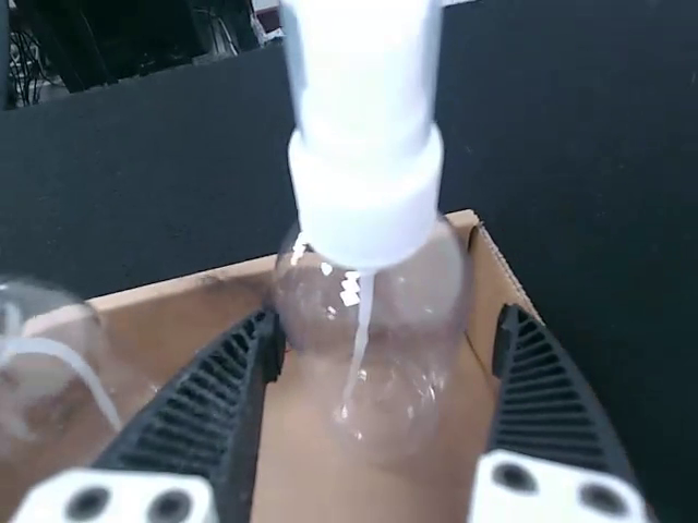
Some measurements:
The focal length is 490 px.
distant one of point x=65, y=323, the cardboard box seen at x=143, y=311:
The cardboard box seen at x=143, y=311
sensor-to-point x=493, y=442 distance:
86 millimetres
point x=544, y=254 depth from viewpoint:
197 millimetres
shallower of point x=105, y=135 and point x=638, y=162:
Point x=638, y=162
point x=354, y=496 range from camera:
153 millimetres
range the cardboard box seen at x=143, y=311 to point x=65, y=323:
42 millimetres
